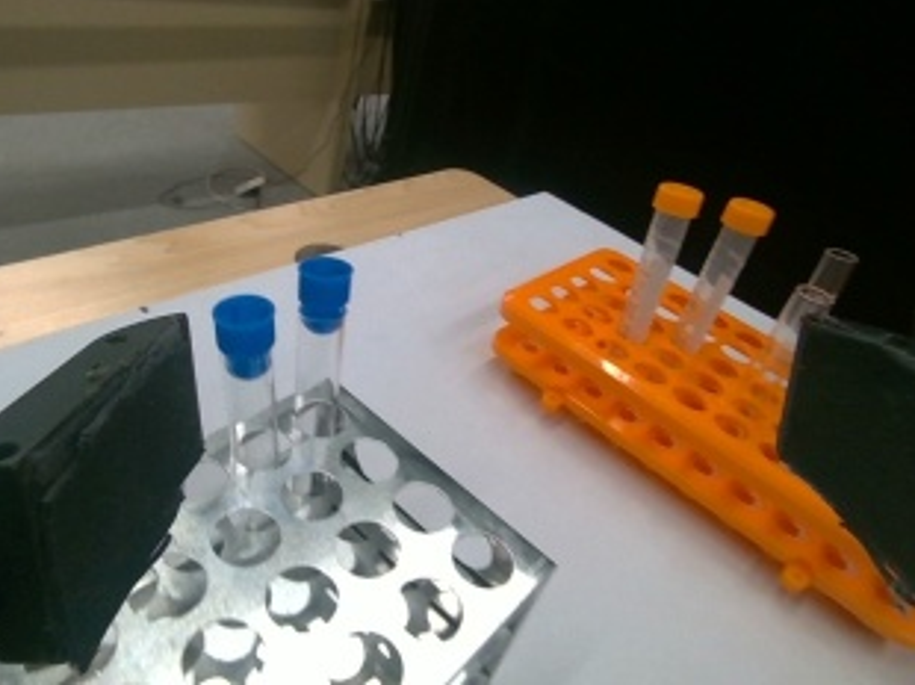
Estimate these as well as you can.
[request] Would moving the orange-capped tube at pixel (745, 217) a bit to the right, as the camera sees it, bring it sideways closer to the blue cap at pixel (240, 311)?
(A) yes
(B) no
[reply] (B) no
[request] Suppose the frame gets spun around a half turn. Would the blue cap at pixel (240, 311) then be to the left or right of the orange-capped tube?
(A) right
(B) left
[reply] (A) right
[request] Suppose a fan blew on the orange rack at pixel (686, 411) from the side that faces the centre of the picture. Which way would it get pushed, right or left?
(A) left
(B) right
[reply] (B) right
